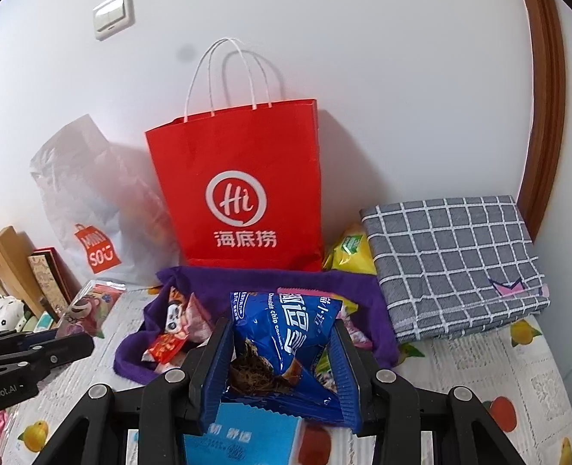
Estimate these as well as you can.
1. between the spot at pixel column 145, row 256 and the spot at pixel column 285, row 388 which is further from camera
The spot at pixel column 145, row 256
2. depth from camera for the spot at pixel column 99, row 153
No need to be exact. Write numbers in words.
Thirty-two centimetres
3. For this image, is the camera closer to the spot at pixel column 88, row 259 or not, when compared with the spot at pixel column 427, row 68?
No
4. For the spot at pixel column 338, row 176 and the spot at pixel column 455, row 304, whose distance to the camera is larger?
The spot at pixel column 338, row 176
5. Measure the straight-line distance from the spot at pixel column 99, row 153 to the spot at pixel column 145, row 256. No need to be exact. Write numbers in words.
Nineteen centimetres
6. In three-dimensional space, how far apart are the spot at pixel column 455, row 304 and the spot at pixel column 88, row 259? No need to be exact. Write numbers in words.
Sixty-two centimetres
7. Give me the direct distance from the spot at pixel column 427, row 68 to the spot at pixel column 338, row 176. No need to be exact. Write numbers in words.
Twenty-six centimetres
